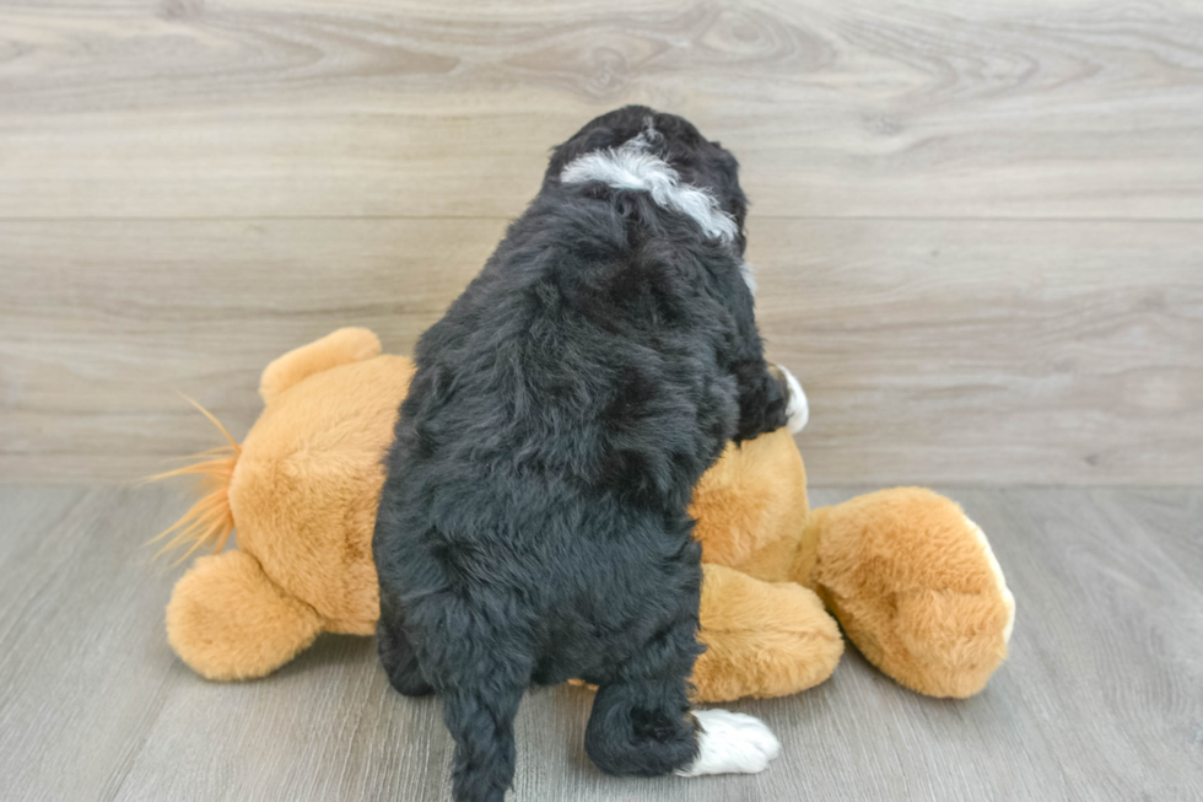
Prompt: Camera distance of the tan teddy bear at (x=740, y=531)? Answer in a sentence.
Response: The depth at the tan teddy bear at (x=740, y=531) is 59.6 centimeters.

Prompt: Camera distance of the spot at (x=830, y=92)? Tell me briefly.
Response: The depth at the spot at (x=830, y=92) is 69.8 centimeters.

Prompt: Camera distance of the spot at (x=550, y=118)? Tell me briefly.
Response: The depth at the spot at (x=550, y=118) is 70.0 centimeters.

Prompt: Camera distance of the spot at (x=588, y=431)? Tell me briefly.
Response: The depth at the spot at (x=588, y=431) is 48.7 centimeters.

